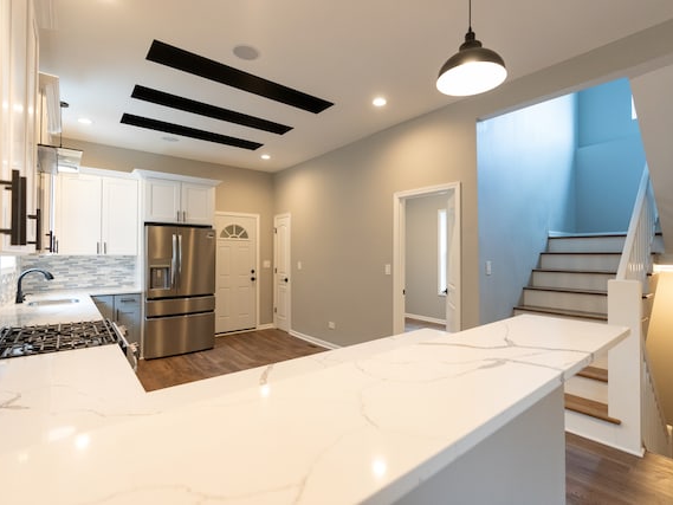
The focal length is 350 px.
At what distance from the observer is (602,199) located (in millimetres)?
5131

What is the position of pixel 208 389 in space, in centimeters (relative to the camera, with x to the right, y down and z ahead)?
(-45, 48, 124)

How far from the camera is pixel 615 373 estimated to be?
2452 mm

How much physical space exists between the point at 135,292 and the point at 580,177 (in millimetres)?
6564

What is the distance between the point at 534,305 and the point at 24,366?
4166 mm

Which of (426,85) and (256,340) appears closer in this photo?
(426,85)

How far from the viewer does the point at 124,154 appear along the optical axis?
5.01 meters

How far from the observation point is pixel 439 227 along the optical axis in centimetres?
660

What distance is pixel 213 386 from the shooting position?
128cm

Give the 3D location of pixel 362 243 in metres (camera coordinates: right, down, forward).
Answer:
(0.34, -0.12, 4.60)

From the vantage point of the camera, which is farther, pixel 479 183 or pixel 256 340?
pixel 256 340

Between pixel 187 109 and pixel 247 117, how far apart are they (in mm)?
634

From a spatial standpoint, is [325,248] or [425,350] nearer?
[425,350]

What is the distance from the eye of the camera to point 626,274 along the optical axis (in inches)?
101

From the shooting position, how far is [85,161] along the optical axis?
15.6 feet

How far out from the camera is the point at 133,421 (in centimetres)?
57

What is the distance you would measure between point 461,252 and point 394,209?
3.39 feet

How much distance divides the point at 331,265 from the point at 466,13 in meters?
3.46

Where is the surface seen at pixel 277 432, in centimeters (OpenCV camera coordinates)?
(-9, 27, 54)

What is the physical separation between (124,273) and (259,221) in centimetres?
220

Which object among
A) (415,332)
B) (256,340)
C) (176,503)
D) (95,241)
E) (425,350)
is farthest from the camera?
(256,340)

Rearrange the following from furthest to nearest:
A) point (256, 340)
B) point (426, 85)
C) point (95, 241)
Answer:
point (256, 340)
point (95, 241)
point (426, 85)

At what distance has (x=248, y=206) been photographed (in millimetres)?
6132
